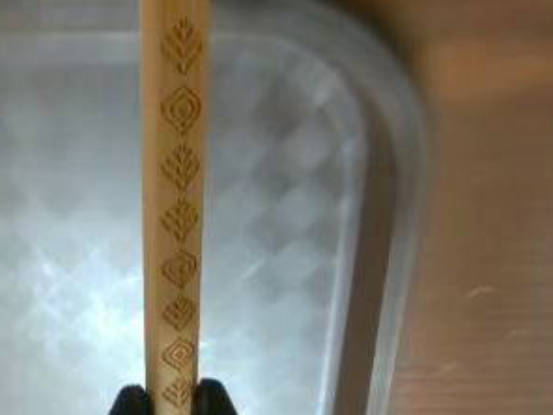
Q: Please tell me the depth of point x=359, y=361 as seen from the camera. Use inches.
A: 8.1 in.
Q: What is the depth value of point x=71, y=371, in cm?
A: 19.9 cm.
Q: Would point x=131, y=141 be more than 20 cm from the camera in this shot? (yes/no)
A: No.
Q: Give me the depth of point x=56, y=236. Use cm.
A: 18.1 cm.
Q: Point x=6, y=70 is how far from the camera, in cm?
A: 16.1 cm.
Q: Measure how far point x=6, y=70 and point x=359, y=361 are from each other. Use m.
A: 0.143 m.
